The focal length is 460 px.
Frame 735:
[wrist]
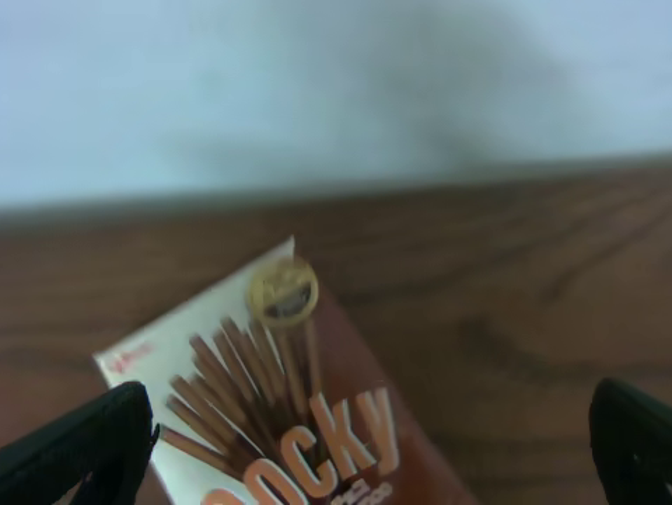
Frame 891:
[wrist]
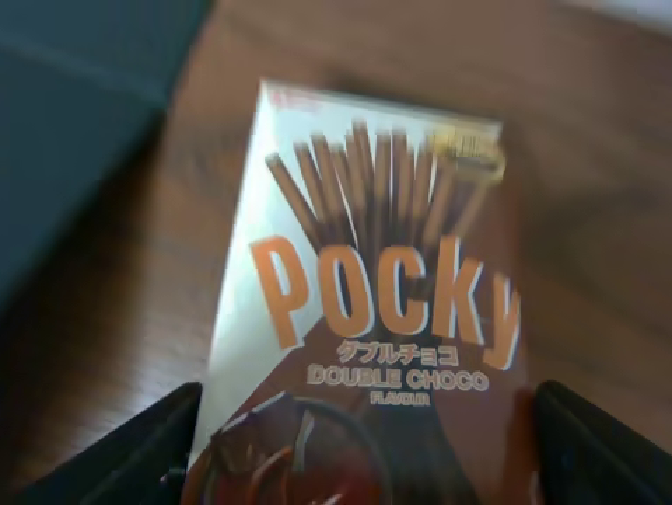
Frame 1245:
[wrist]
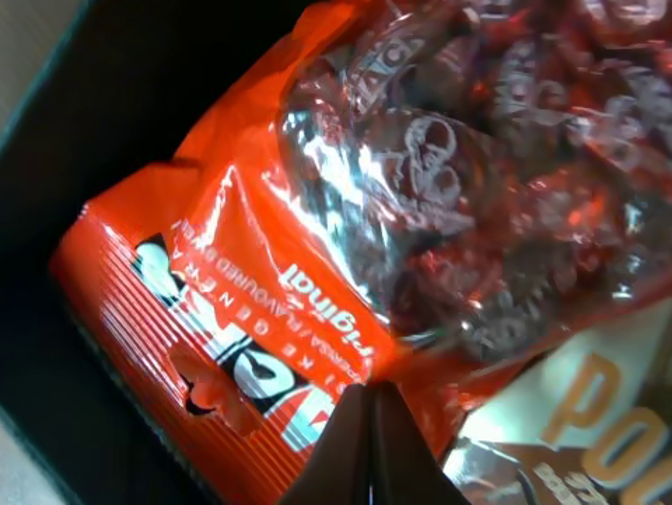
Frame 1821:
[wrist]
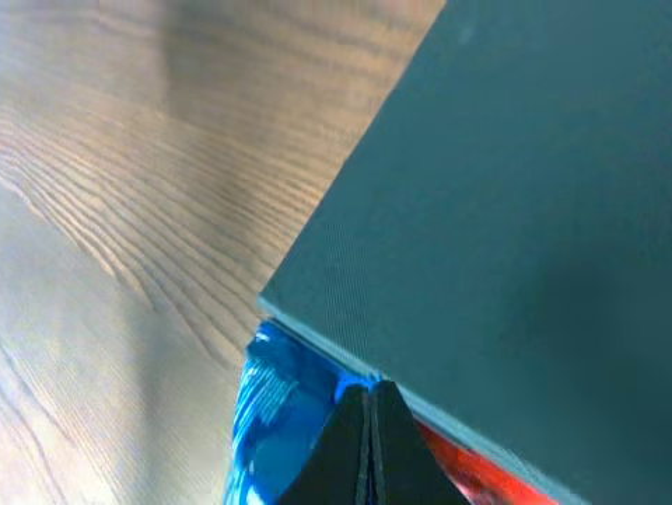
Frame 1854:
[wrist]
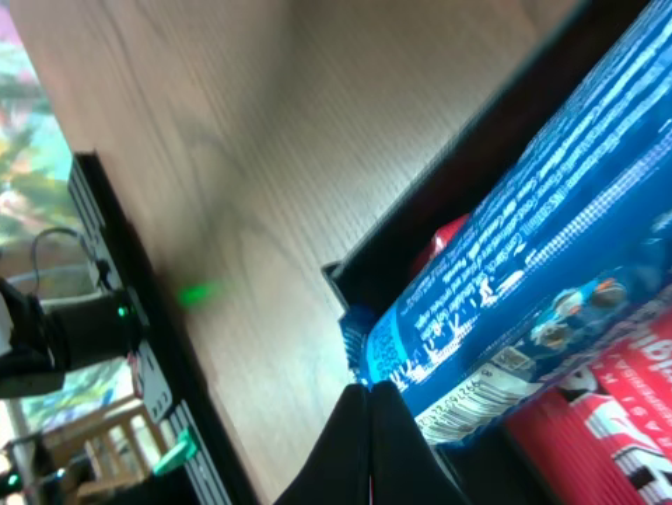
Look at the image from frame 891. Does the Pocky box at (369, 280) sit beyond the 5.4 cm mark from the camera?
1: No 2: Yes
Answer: 2
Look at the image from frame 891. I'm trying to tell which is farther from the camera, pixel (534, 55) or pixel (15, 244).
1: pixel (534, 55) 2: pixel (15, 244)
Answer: 1
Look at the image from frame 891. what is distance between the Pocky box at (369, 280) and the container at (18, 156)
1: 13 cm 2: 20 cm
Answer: 1
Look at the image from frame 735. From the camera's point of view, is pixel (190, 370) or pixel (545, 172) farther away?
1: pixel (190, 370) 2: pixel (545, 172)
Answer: 2
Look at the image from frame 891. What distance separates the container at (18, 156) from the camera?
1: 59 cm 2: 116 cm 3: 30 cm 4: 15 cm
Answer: 4
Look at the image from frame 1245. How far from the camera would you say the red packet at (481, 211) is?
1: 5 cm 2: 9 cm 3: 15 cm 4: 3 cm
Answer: 2
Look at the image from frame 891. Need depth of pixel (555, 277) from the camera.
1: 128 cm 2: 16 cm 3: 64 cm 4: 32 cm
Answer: 2
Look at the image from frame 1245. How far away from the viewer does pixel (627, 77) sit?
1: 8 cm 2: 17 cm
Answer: 1
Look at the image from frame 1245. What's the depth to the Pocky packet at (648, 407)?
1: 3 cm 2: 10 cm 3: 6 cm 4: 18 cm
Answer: 2
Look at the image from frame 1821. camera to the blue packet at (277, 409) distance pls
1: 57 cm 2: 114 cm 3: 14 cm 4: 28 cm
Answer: 3
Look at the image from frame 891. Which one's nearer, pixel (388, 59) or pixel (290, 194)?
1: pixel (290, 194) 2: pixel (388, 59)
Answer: 1
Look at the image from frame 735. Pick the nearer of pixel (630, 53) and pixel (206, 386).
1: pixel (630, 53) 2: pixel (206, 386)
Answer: 2
